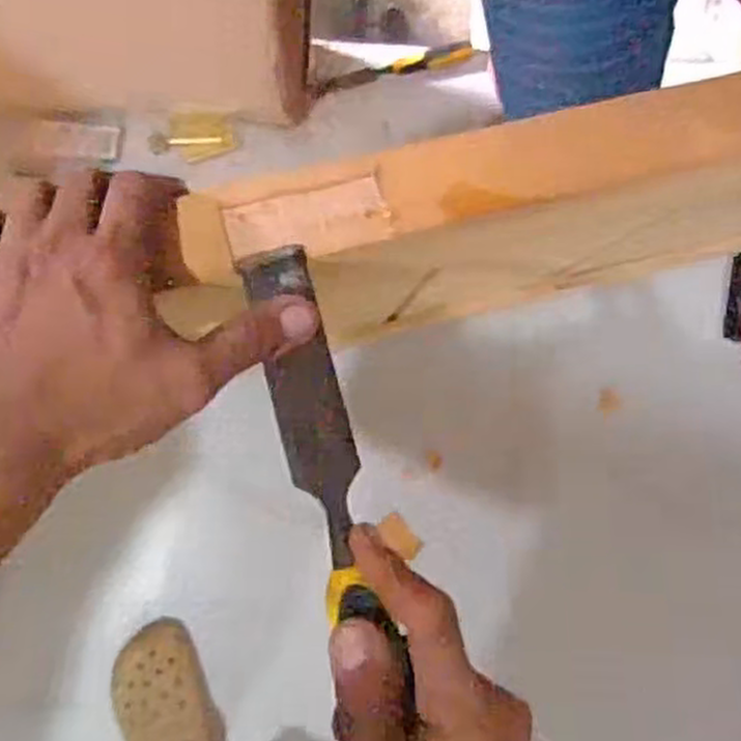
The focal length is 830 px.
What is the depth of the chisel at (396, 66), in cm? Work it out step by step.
Opposite edges: (316, 51), (480, 51)
True span ≈ 24.5 cm
Apparent span = 480 − 316 = 164 px
Distance from the camera = focal length × true span / apparent span = 830 × 24.5 / 164 = 124.0 cm
